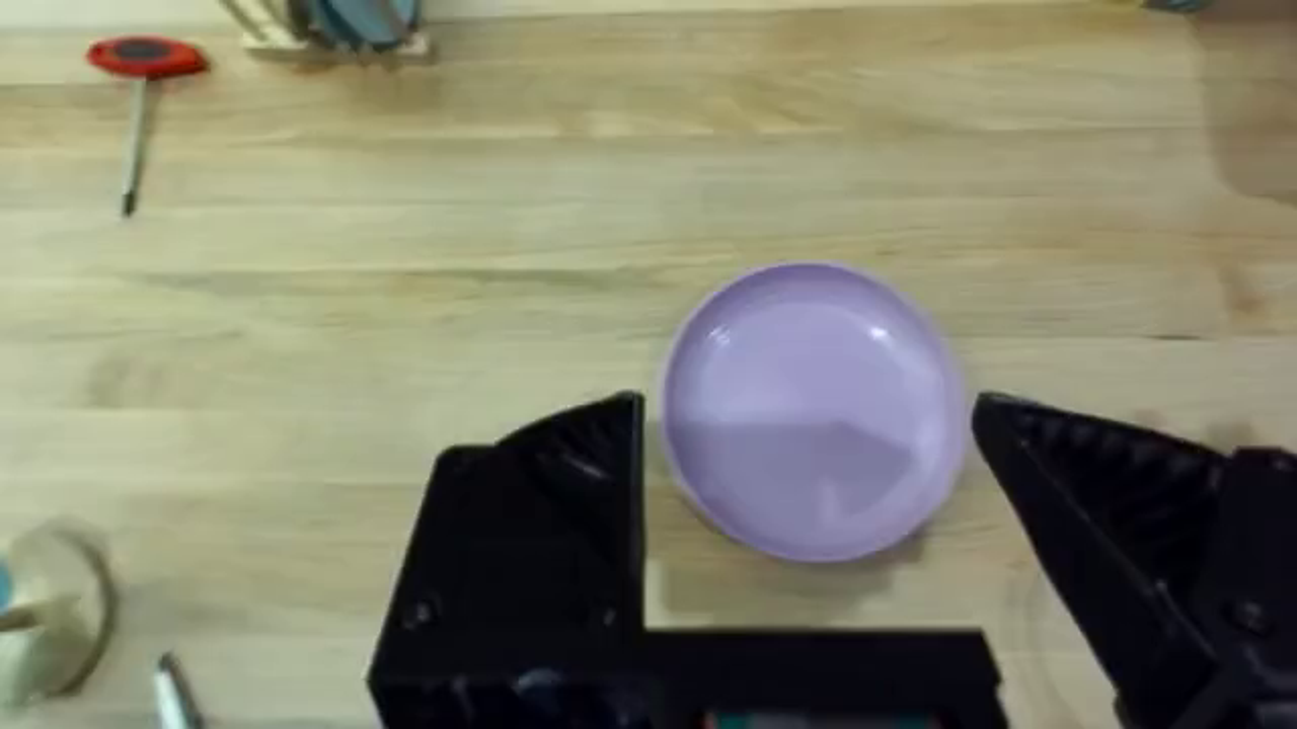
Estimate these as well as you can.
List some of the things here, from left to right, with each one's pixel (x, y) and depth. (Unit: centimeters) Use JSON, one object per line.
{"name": "red handled screwdriver", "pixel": [146, 59], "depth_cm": 50.9}
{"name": "purple plate", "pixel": [811, 412], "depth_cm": 44.5}

